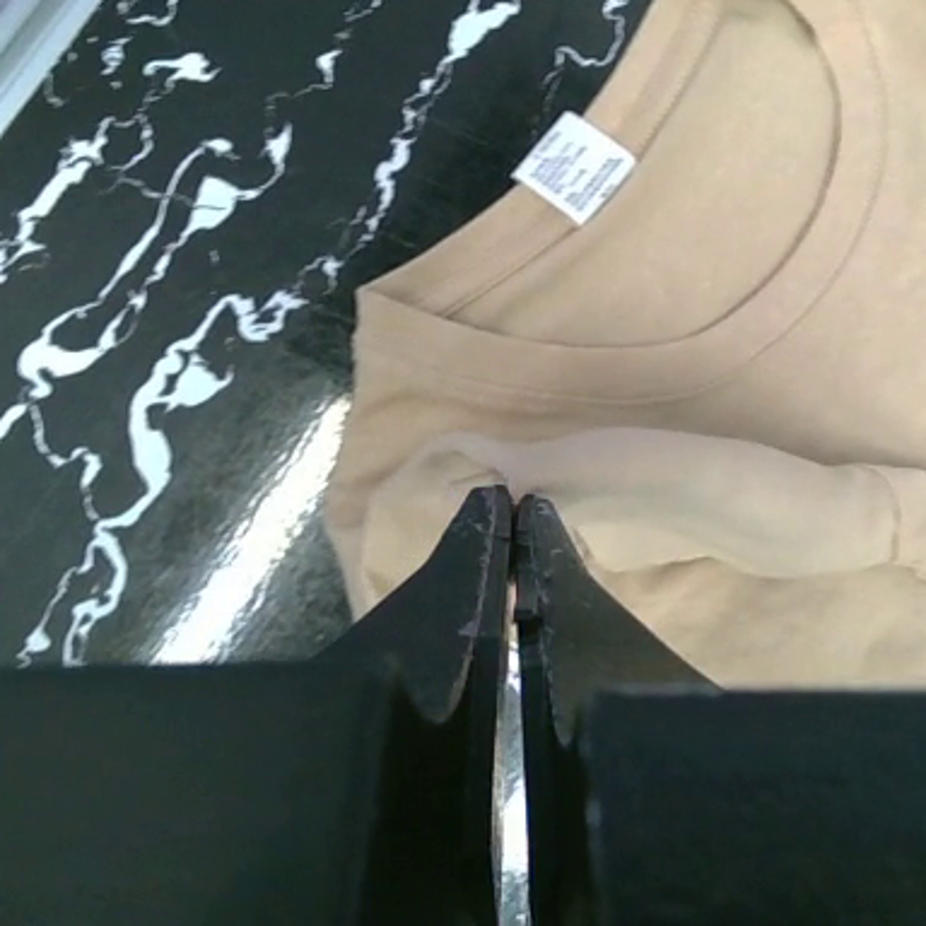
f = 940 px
1. To reach the white care label, which vertical direction in the picture must the tan t-shirt at pixel (x=903, y=384) travel?
[a] down [b] up
[b] up
2. Which side of the image would the white care label move toward on its way to the tan t-shirt at pixel (x=903, y=384), the left or the right?
[a] left [b] right
[b] right
3. In terms of width, is the white care label larger than 5 centimetres?
[a] Yes [b] No
[b] No
